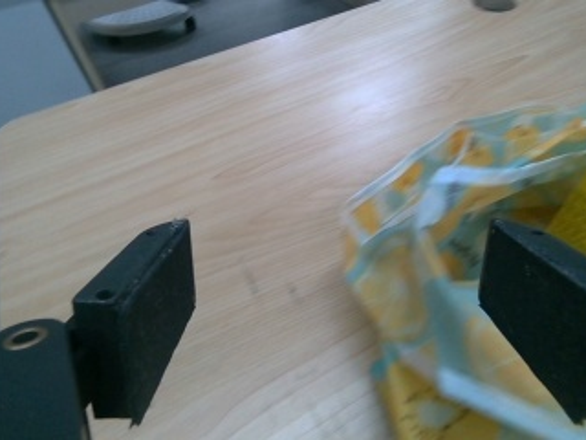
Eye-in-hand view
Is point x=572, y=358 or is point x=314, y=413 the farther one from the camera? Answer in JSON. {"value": "point x=314, y=413"}
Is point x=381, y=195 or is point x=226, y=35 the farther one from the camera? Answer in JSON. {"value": "point x=226, y=35"}
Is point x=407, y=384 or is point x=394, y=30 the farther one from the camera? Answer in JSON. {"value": "point x=394, y=30"}
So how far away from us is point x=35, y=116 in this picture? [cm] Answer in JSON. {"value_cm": 38.5}
